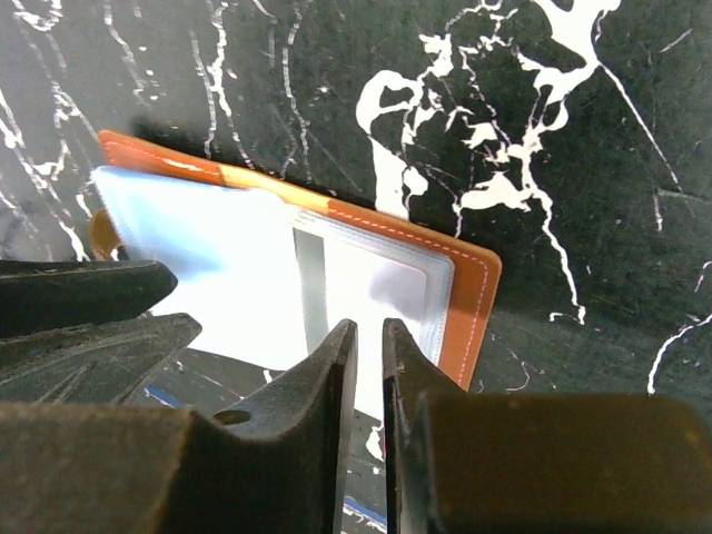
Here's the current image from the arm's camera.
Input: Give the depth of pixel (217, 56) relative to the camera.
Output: 0.149 m
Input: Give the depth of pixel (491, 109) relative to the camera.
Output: 0.114 m
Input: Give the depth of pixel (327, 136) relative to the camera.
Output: 0.145 m
